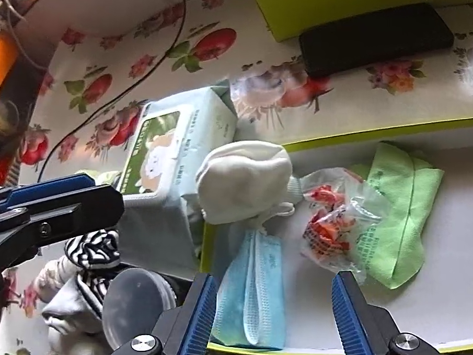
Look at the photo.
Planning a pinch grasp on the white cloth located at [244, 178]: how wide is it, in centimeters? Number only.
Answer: 6.5
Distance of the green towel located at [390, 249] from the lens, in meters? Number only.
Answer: 0.205
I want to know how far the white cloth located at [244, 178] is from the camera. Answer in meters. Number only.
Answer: 0.209
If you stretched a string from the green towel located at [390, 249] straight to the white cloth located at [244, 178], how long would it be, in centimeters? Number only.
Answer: 10.8
